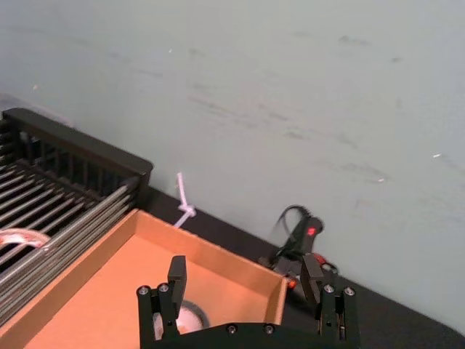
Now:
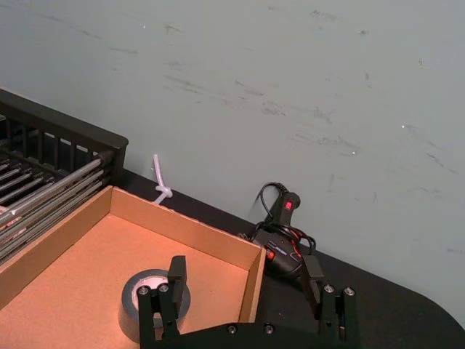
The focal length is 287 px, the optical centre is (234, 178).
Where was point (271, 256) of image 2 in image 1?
[292, 284]
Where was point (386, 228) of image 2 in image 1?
[414, 257]
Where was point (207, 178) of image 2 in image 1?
[229, 198]
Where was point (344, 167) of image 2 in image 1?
[370, 194]
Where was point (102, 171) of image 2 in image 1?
[128, 196]
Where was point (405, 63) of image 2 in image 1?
[440, 91]
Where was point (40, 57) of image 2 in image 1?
[73, 79]
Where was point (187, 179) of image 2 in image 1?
[209, 198]
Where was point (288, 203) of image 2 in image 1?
[311, 228]
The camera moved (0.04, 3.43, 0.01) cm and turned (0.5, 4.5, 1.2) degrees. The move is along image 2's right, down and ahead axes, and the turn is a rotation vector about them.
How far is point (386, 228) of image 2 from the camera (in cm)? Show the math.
Match in image 1: (414, 257)
Lens distortion: small
With the camera's turn undone = (414, 257) rotated by (-0.5, -4.5, -1.2) degrees = (386, 253)
Disparity in y = 253 - 228 = 25 px
Pixels from centre = 253 - 178 = 75 px
Depth = (focal length * move down - pixels from centre * move ahead) / disparity = (287 * 3.43 - 75 * 0.01) / 25 = (984.41 - 0.75) / 25 = 983.66 / 25 = 39.3 cm
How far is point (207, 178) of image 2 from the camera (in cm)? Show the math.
Match in image 1: (229, 198)
Lens distortion: small
With the camera's turn undone = (229, 198) rotated by (-0.5, -4.5, -1.2) degrees = (207, 201)
Disparity in y = 201 - 178 = 23 px
Pixels from centre = 201 - 178 = 23 px
Depth = (focal length * move down - pixels from centre * move ahead) / disparity = (287 * 3.43 - 23 * 0.01) / 23 = (984.41 - 0.23) / 23 = 984.18 / 23 = 42.8 cm
